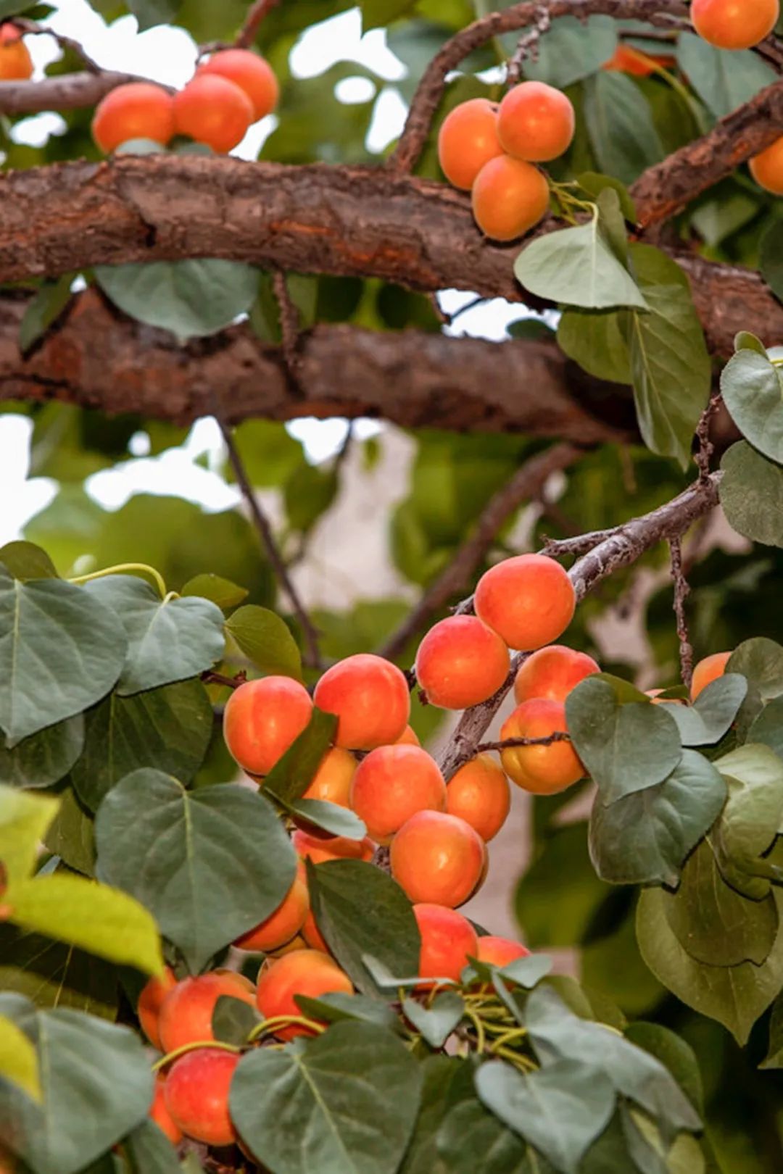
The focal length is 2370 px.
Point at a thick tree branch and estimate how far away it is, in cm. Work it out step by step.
Pixel: (583, 583)
Edges: (441, 767), (713, 473)
Apparent size = √((713 - 441)² + (767 - 473)²) = 401 px
True size ≈ 16.3 cm
Distance from the camera = focal length · true size / apparent size = 2370 · 16.3 / 401 = 96.3 cm
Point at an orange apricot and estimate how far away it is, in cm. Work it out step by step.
Pixel: (264, 721)
Edges: (237, 762), (292, 680)
Apparent size = √((292 - 237)² + (762 - 680)²) = 99 px
True size ≈ 3.7 cm
Distance from the camera = focal length · true size / apparent size = 2370 · 3.7 / 99 = 88.6 cm
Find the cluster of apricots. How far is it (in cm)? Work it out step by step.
Pixel: (193, 106)
Edges: (93, 130), (276, 85)
Apparent size = √((276 - 93)² + (130 - 85)²) = 188 px
True size ≈ 10.3 cm
Distance from the camera = focal length · true size / apparent size = 2370 · 10.3 / 188 = 129.8 cm
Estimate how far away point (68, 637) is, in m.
0.87
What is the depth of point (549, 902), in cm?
168.0
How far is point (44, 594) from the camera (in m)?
0.89
